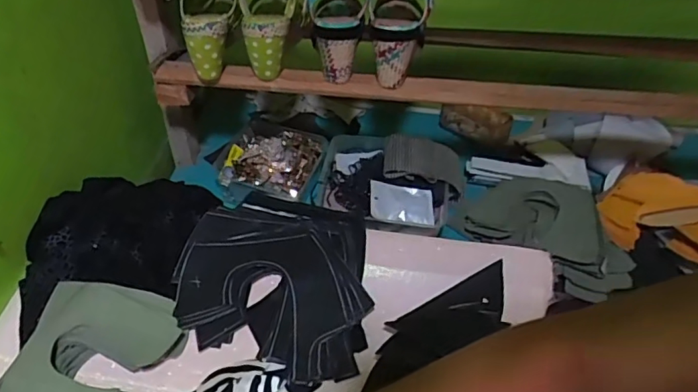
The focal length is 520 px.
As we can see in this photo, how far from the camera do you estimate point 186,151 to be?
918 millimetres

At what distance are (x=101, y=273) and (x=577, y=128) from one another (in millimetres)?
825

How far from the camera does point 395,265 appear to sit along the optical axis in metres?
0.64

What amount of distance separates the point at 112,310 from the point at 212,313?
0.347 ft

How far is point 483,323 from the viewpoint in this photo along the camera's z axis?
59.0cm

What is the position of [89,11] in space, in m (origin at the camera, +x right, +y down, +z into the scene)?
(-0.367, -0.261, 0.688)

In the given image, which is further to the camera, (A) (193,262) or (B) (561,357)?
(A) (193,262)

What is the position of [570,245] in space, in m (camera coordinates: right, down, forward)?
(0.320, 0.071, 0.814)

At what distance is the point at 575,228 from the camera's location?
0.83 m

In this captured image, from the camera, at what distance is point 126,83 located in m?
0.83

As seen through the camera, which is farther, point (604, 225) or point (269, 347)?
point (604, 225)

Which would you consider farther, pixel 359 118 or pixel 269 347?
pixel 359 118

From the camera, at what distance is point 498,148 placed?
1.04 m

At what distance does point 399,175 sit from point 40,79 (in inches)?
20.79

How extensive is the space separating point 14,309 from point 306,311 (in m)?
0.33

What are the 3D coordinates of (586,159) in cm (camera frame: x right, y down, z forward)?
(40.0, -6.3, 94.5)

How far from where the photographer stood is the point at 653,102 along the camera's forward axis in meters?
0.71

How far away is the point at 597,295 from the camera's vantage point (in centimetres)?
78.5

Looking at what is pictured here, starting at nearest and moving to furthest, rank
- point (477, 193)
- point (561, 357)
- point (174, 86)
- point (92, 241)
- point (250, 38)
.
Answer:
point (561, 357) → point (92, 241) → point (250, 38) → point (174, 86) → point (477, 193)

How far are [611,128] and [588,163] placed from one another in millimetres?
69

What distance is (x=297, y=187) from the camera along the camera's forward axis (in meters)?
0.85

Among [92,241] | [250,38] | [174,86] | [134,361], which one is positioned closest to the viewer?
[134,361]

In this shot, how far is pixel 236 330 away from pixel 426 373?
24.7 cm
